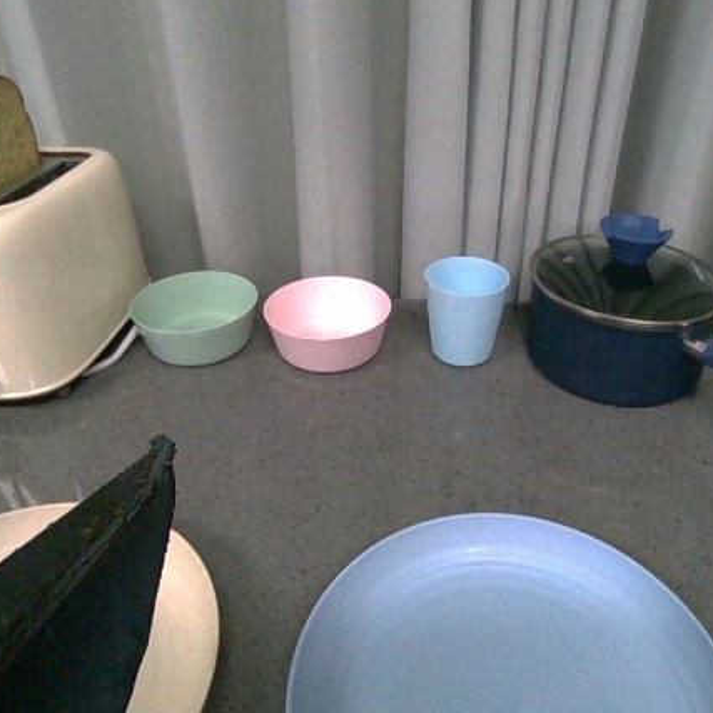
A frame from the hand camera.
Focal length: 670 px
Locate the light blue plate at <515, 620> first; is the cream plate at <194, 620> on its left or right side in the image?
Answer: left
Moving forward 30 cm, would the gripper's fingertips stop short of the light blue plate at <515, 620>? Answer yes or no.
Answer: no
